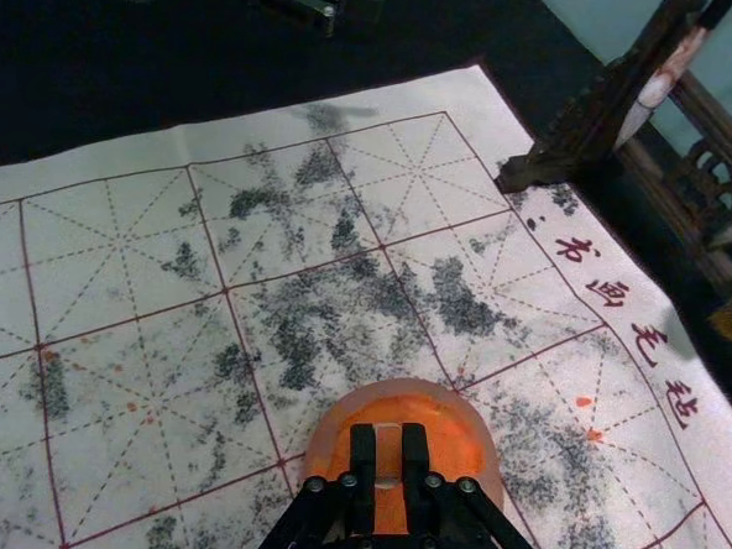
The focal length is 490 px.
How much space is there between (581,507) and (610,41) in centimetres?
35.8

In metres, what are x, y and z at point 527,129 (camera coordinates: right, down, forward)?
(0.119, -0.107, 0.361)

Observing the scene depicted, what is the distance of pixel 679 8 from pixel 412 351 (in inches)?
8.34

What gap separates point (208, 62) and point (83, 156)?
4.72 inches

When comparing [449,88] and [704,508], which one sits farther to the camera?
[449,88]

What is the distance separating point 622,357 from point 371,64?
27.7 centimetres

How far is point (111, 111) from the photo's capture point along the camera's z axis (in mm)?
330

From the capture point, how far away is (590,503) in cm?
22.9

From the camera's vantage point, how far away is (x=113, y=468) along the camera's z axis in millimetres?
219

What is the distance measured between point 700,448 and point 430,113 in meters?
0.268

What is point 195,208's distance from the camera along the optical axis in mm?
297

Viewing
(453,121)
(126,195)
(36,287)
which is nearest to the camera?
(36,287)

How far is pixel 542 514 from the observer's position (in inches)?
8.89

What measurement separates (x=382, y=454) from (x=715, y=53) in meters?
0.355

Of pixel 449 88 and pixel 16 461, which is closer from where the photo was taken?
pixel 16 461

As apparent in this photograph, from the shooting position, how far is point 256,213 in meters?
0.301

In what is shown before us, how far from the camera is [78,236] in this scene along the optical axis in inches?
10.90

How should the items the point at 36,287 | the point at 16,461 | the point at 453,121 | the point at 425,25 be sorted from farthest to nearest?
the point at 425,25
the point at 453,121
the point at 36,287
the point at 16,461

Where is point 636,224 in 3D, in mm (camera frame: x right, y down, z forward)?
(180, -33, 323)

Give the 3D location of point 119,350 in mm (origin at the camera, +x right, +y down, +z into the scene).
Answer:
(-126, 39, 247)

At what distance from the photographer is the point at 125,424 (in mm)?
229

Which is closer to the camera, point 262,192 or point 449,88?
point 262,192

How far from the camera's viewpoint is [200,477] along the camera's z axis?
22.1 cm
